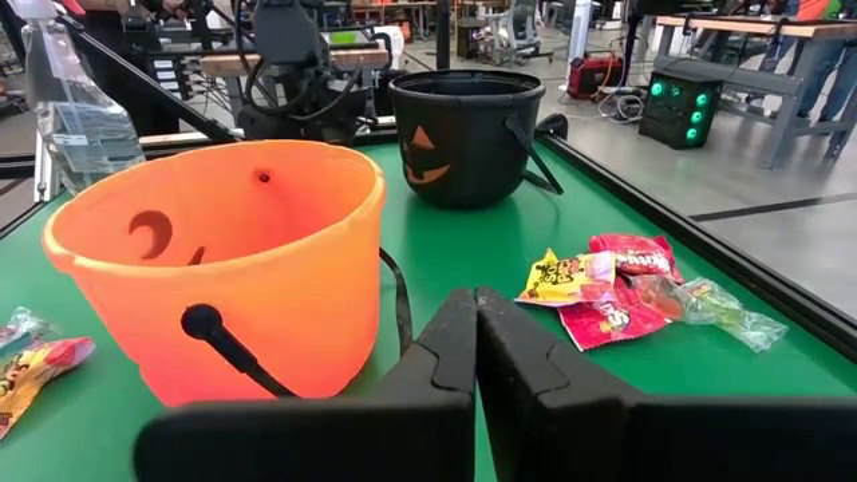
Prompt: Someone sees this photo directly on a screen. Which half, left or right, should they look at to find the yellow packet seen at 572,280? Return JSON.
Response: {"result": "right"}

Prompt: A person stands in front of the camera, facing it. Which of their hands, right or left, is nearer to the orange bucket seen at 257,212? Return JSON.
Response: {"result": "right"}

